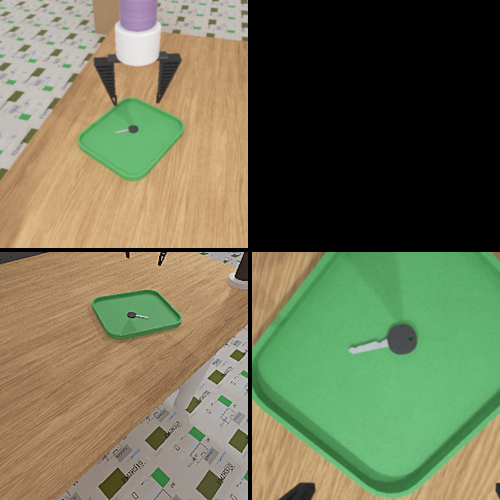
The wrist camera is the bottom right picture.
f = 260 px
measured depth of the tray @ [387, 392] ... 22.9 cm
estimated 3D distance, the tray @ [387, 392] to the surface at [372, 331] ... 5.4 cm
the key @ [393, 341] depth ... 21.5 cm
